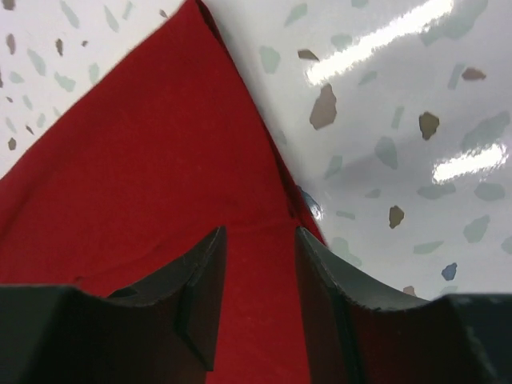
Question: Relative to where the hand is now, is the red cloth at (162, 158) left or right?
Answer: left

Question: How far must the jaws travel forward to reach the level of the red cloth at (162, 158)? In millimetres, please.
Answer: 68

